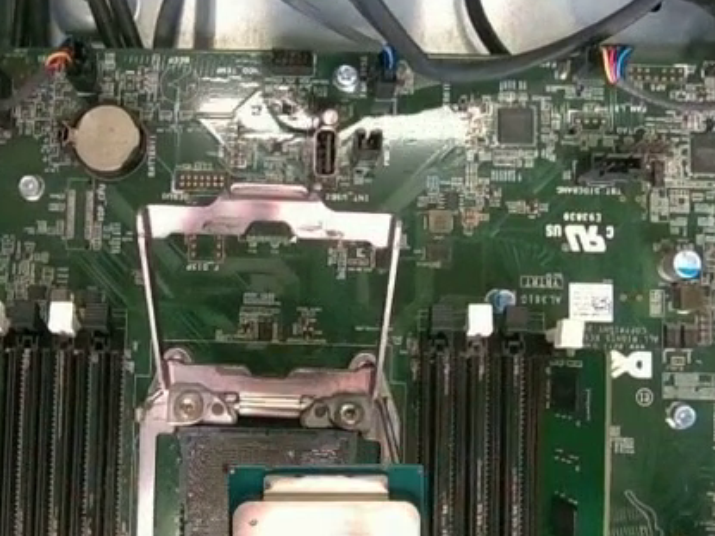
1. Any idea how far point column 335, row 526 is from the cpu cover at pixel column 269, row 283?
around 0.077 meters
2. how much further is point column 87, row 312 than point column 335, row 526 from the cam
around 0.032 meters
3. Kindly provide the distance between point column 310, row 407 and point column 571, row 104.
around 0.120 meters
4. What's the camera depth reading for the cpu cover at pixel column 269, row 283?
around 0.202 meters
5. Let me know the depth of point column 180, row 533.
around 0.189 meters
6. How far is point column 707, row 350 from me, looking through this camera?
around 0.211 meters
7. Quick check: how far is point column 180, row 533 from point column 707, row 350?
around 0.163 meters
